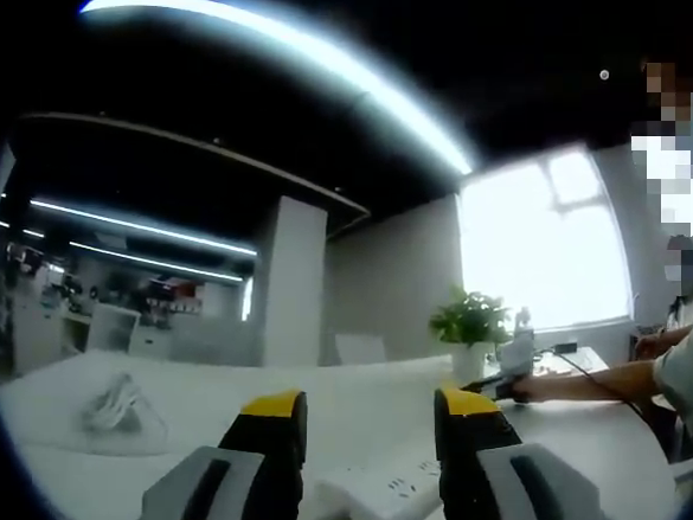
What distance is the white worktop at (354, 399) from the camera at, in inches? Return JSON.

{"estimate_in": 20.9}

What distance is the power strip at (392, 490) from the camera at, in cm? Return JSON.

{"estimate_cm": 13.5}

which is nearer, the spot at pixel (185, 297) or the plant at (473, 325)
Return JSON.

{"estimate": "plant at (473, 325)"}

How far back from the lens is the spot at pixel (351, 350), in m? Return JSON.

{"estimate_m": 1.473}

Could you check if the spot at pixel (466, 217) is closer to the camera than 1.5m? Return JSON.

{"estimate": false}

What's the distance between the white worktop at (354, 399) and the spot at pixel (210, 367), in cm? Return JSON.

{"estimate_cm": 55.2}

